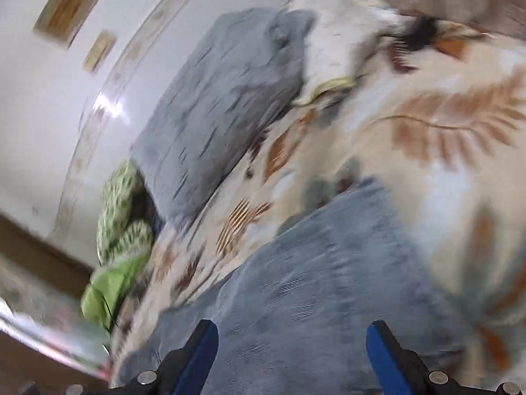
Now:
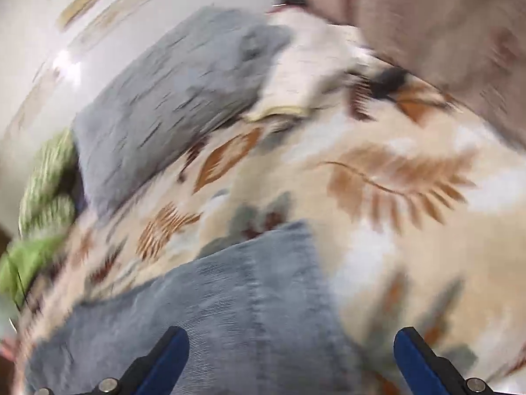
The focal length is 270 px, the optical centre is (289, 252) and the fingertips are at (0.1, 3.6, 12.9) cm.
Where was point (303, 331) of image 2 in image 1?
[388, 286]
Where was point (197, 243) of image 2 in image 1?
[272, 226]
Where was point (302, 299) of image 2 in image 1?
[384, 254]
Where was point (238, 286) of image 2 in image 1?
[317, 256]
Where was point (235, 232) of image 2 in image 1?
[308, 206]
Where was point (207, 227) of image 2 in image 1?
[279, 208]
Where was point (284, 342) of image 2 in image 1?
[369, 301]
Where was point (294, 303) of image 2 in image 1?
[376, 259]
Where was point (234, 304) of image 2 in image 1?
[315, 273]
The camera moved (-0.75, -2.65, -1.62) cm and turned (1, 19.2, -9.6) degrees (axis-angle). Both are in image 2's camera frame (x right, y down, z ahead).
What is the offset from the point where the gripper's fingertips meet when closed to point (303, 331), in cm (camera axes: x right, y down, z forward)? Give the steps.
Match in image 1: (388, 286)
Lens distortion: small
Corrected for the turn = (388, 286) rotated by (-1, -19.2, 9.6) degrees = (287, 297)
Parallax in y = 297 - 331 = -34 px
Pixels from centre = 297 - 252 = 45 px
Depth = (focal length · move down - pixels from centre · move ahead) / parallax = (270 · (-2.65) - 45 · (-1.62)) / (-34) = (-715.5 - (-72.9)) / (-34) = -642.6 / (-34) = 18.9 cm
Right of the camera ≈ 1.0 cm
Down from the camera ≈ 5.7 cm
Offset = (right, down, depth) - fingertips = (1.0, 5.7, 18.9) - (0.1, 3.6, 12.9) = (0.9, 2.1, 6.0) cm
Would closing now pinch that exact spot? no
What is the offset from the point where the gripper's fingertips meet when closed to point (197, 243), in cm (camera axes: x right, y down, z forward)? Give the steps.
Match in image 1: (272, 226)
Lens distortion: small
Corrected for the turn = (272, 226) rotated by (-1, -19.2, 9.6) degrees = (181, 218)
Parallax in y = 218 - 243 = -25 px
Pixels from centre = 218 - 252 = -34 px
Depth = (focal length · move down - pixels from centre · move ahead) / parallax = (270 · (-2.65) - (-34) · (-1.62)) / (-25) = (-715.5 - 55.08) / (-25) = -770.58 / (-25) = 30.8 cm
Right of the camera ≈ -10.9 cm
Down from the camera ≈ -1.0 cm
Offset = (right, down, depth) - fingertips = (-10.9, -1.0, 30.8) - (0.1, 3.6, 12.9) = (-11.0, -4.6, 17.9) cm
Would closing now pinch that exact spot? no
